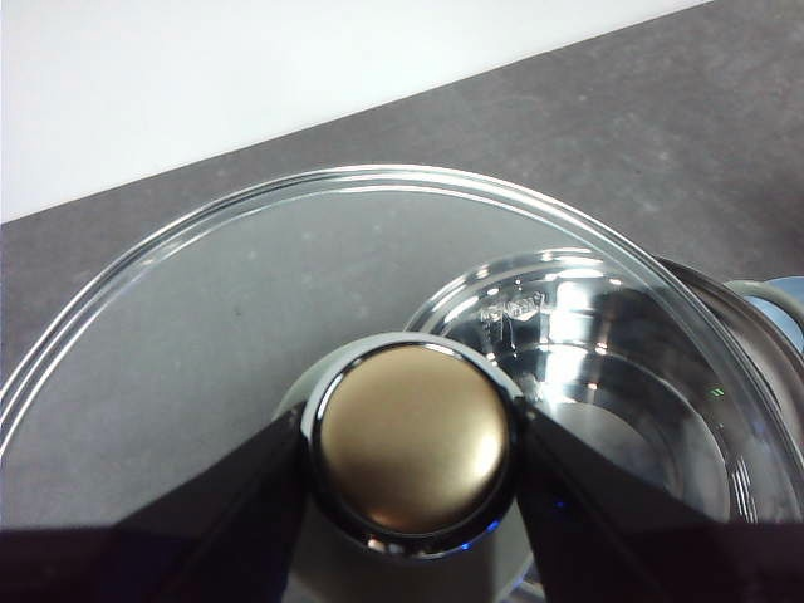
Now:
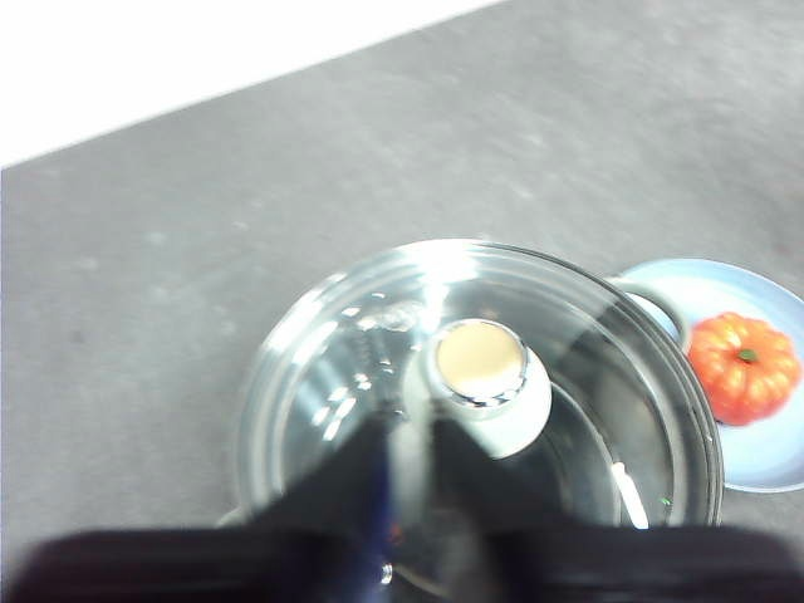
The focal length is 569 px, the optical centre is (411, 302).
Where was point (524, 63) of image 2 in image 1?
[655, 83]
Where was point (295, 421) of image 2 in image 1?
hidden
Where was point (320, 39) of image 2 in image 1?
[458, 62]
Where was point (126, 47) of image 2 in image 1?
[291, 68]
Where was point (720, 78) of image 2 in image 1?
out of view
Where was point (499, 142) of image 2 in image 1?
[625, 158]
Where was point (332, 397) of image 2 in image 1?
hidden
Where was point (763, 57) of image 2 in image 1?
out of view
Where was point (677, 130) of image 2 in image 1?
out of view
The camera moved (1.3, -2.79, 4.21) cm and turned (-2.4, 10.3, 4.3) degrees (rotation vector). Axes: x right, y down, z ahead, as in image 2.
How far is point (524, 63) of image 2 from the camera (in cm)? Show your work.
Match in image 1: (655, 83)
Lens distortion: small
Corrected for the turn = (655, 83) rotated by (2.4, -10.3, -4.3) degrees = (528, 55)
Parallax in y = 55 - 63 = -8 px, too small to triangulate
Estimated depth ≈ 72.9 cm
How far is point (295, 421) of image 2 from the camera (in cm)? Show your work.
Match in image 1: hidden, so can't triangulate
Estimated depth ≈ 32.0 cm
